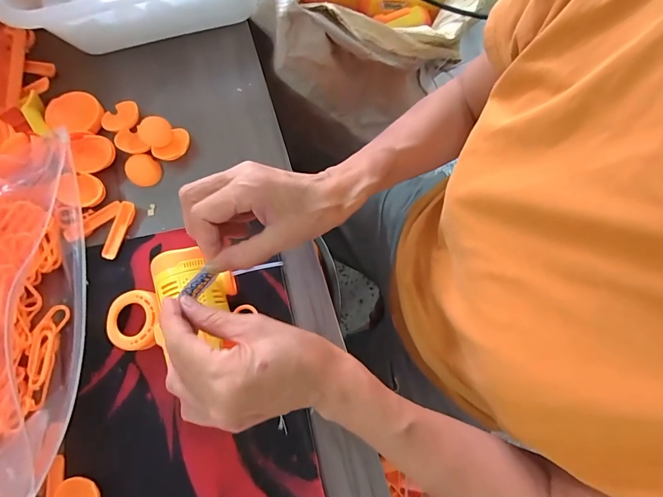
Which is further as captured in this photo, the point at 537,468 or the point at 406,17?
the point at 406,17

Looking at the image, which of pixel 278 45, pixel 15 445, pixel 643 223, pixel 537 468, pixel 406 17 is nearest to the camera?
pixel 643 223

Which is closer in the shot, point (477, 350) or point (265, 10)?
point (477, 350)

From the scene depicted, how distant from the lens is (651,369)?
0.156m

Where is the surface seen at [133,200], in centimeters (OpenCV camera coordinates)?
(-21.8, -5.3, 39.7)

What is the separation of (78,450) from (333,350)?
0.277 meters

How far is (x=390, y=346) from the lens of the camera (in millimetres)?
566

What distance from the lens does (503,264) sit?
0.763 ft

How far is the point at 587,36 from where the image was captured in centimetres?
18.6

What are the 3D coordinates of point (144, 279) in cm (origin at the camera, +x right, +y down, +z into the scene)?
(-19.4, 3.3, 37.4)

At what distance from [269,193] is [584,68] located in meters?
0.190

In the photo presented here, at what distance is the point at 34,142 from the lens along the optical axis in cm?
37.8

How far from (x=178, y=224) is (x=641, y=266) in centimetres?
37.6

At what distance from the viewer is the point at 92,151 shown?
39.2 cm

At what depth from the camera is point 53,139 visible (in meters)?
0.383

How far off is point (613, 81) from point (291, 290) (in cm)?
29.2

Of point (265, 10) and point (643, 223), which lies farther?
point (265, 10)

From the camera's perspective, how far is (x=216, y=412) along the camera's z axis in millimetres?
208

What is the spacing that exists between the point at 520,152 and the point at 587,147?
0.041 m

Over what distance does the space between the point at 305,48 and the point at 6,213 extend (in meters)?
0.348

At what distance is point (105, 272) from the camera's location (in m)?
0.375

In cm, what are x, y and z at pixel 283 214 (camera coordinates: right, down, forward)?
(-3.4, -2.4, 25.1)

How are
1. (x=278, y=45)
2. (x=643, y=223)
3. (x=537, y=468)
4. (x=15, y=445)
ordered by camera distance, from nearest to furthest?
(x=643, y=223) < (x=537, y=468) < (x=15, y=445) < (x=278, y=45)
